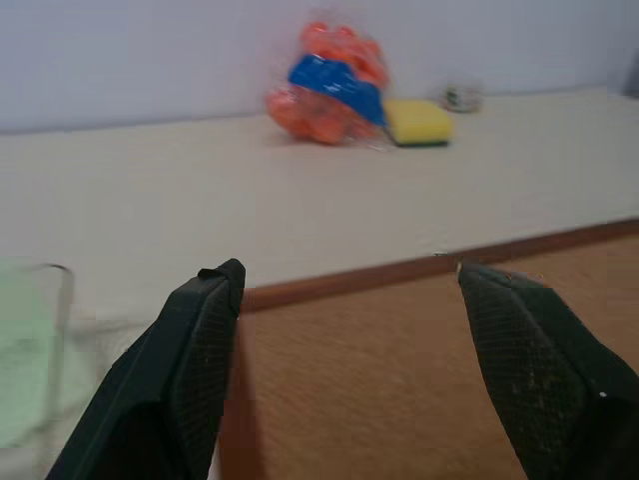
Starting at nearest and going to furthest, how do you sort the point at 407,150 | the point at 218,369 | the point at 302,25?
the point at 218,369
the point at 407,150
the point at 302,25

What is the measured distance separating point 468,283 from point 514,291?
0.021 m

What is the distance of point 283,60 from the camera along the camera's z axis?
528 millimetres

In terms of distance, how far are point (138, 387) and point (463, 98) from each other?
643 mm

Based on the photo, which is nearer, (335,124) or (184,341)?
(184,341)

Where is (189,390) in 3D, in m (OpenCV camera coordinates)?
(-0.022, 0.024, 0.065)

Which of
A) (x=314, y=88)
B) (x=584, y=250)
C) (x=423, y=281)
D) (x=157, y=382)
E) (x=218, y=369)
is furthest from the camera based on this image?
(x=314, y=88)

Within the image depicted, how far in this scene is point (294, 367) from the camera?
192 mm

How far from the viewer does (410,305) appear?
0.744 feet

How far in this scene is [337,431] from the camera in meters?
0.164

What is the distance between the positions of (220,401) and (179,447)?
0.019 m

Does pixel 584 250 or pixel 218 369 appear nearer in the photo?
pixel 218 369

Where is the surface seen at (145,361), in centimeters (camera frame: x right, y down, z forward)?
(-2.8, 1.9, 6.4)

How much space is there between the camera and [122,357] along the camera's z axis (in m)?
0.068

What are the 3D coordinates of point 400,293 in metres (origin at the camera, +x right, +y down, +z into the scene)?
(0.049, 0.030, 0.236)

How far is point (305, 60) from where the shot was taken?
1.452ft

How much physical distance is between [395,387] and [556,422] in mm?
123

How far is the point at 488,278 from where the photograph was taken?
9.0 cm

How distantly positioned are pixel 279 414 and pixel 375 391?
45 millimetres

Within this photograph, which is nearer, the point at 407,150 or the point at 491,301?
the point at 491,301

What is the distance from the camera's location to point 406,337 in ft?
0.679

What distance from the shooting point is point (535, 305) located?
74 millimetres

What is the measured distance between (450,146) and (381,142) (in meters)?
0.086
